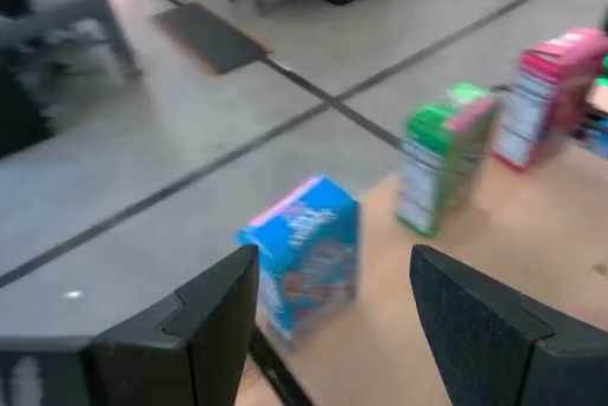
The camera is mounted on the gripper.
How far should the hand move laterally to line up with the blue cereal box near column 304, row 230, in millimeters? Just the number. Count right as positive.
-11
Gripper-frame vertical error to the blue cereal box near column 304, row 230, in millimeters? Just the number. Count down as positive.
40
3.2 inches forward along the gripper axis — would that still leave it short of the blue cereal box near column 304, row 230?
yes
